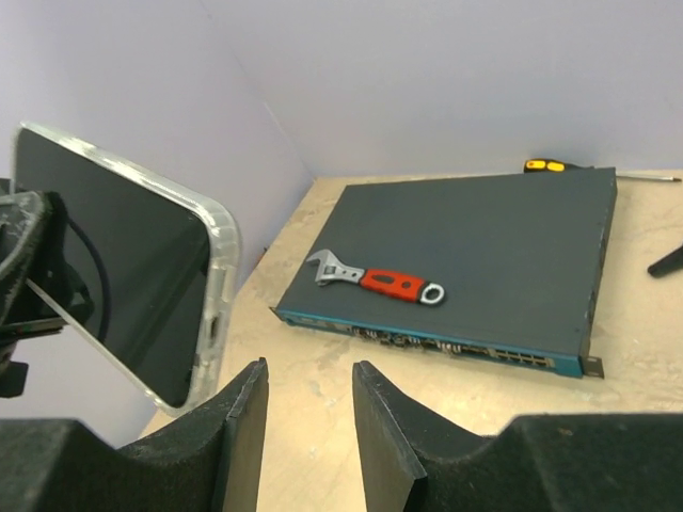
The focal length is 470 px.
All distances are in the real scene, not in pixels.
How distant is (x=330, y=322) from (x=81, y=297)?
52.9cm

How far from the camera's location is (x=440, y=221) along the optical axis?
710mm

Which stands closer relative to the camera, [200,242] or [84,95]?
[200,242]

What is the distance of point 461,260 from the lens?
0.641 m

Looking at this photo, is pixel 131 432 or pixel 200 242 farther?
pixel 131 432

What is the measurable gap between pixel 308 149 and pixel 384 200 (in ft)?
0.908

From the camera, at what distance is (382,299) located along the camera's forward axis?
66.0 cm

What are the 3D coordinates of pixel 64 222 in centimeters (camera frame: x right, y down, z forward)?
(-11.5, -1.4, 18.5)

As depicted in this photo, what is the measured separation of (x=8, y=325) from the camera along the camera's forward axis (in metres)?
0.223

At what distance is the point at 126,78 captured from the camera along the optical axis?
0.727 metres

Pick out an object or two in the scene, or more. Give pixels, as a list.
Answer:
- clear phone case (213, 280)

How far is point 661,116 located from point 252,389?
0.676m

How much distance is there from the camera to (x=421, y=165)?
872 mm

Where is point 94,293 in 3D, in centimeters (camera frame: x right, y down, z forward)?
(-9.7, 1.5, 17.6)

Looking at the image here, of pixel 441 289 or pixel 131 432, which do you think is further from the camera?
pixel 131 432

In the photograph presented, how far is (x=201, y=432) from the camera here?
8.1 centimetres

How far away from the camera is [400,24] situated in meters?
0.667

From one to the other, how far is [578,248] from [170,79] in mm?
686
